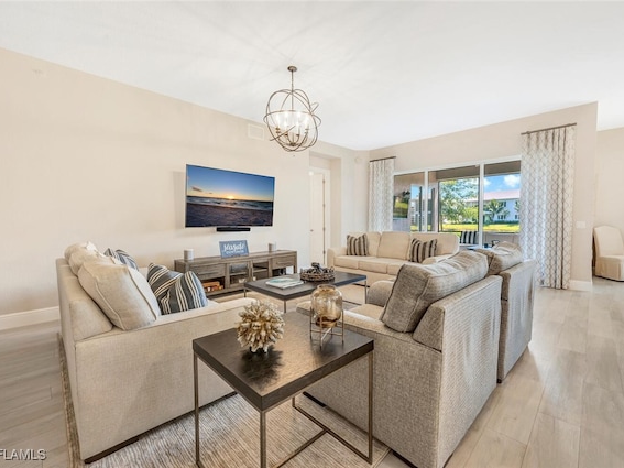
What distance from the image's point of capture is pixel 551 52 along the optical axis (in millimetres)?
2831

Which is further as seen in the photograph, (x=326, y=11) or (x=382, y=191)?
(x=382, y=191)

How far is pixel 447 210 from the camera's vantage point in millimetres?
5947

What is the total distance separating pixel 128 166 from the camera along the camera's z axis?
3.64 metres

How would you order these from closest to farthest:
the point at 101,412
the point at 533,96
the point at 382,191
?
1. the point at 101,412
2. the point at 533,96
3. the point at 382,191

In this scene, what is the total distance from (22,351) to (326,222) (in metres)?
5.27

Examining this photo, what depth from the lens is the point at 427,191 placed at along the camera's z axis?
243 inches

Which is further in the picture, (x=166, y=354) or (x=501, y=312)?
(x=501, y=312)

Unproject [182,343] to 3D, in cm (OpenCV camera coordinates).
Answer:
(-68, 58, 156)

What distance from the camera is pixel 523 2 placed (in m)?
2.19

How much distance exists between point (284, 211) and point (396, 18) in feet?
11.4

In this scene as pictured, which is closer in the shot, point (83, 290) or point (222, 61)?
point (83, 290)

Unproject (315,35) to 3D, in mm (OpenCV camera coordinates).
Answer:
(36, -1775, 2606)

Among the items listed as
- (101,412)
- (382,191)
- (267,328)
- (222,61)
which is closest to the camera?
(267,328)

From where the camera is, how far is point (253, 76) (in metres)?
3.36

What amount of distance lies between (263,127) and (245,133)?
36 cm

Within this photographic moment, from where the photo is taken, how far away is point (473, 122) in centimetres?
497

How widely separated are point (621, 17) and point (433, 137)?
11.6ft

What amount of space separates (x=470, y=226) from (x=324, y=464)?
539 cm

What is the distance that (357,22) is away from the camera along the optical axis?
7.98 ft

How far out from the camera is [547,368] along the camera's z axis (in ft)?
6.88

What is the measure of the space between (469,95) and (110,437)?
4835 millimetres

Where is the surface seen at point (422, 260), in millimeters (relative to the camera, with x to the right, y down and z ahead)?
(1677, 400, 4345)
